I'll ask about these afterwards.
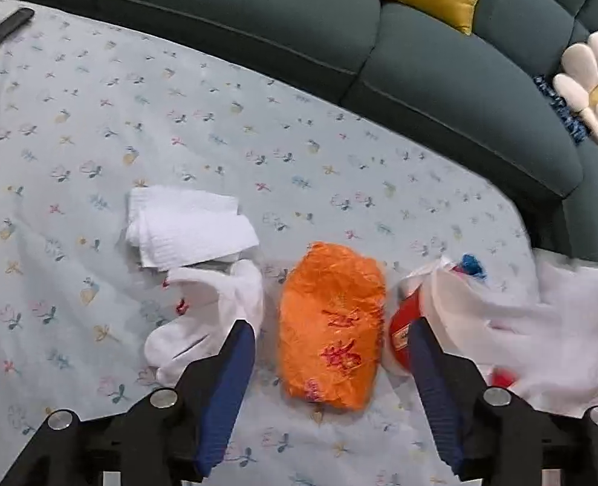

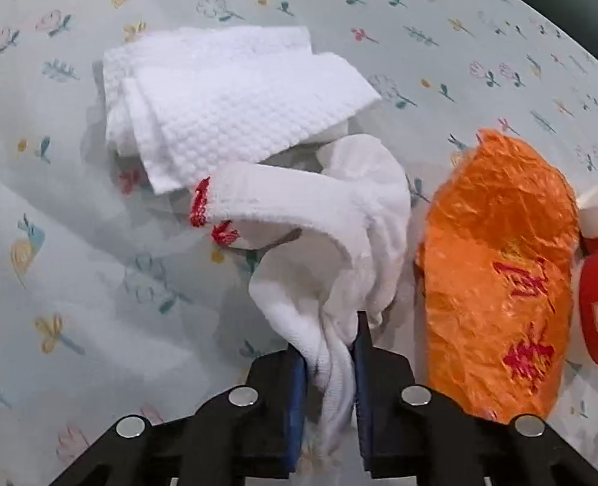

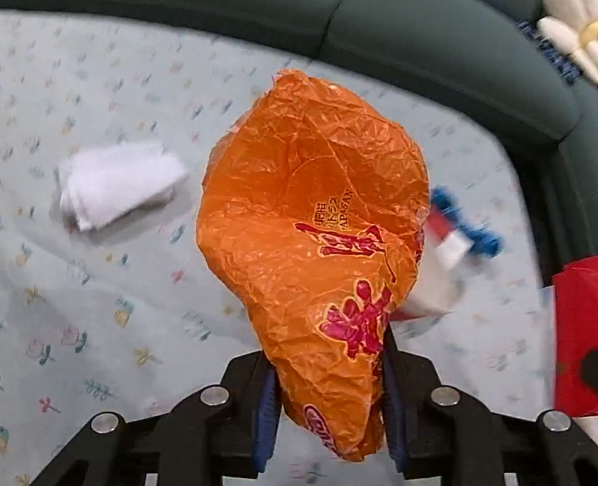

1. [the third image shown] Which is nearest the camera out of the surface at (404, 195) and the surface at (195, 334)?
surface at (404, 195)
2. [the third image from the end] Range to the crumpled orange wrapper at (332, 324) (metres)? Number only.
0.283
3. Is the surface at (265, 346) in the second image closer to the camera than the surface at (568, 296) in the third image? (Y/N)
Y
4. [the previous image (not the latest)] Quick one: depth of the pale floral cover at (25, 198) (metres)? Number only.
0.116
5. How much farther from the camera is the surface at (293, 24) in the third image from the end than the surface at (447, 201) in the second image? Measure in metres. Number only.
0.569
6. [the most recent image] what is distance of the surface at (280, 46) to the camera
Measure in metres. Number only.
0.741
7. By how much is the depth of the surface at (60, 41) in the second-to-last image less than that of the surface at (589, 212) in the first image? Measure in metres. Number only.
0.633
